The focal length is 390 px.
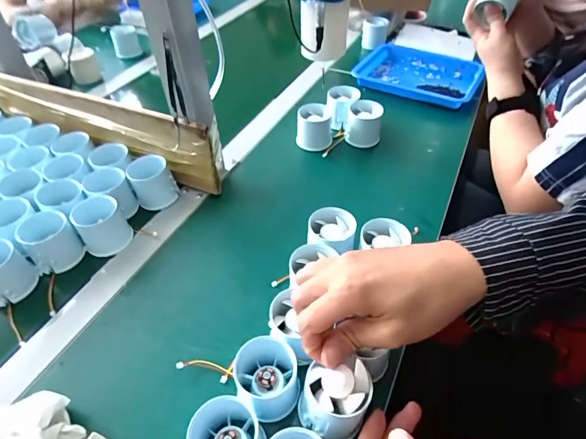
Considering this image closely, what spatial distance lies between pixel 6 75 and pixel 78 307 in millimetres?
402

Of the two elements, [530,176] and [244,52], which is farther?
[244,52]

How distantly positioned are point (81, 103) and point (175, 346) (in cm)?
36.8

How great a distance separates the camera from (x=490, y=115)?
0.59 m

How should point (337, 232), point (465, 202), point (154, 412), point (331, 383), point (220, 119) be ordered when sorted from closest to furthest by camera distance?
1. point (331, 383)
2. point (154, 412)
3. point (337, 232)
4. point (465, 202)
5. point (220, 119)

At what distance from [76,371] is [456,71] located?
803 mm

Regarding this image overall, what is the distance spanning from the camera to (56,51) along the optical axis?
2.686 feet

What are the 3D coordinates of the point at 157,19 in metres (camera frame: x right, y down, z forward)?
(-0.138, -0.204, 0.394)

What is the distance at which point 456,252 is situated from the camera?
286 mm

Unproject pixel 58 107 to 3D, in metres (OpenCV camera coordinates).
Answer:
(-0.341, -0.164, 0.563)

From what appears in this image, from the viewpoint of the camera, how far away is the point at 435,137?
628 millimetres

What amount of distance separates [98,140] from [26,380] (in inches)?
13.57

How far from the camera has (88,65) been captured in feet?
2.57

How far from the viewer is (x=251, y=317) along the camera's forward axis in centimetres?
40.0

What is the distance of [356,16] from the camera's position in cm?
95.5

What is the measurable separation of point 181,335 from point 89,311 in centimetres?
10.7

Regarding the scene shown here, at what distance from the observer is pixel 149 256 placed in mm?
463

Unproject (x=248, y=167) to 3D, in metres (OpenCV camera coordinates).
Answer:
(-0.065, -0.077, 0.570)

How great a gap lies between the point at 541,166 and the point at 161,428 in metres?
0.52

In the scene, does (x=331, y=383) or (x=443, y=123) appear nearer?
(x=331, y=383)

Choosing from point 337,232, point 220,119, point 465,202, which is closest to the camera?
point 337,232

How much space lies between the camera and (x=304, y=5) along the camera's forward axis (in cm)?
42.9

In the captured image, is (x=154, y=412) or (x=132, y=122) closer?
(x=154, y=412)
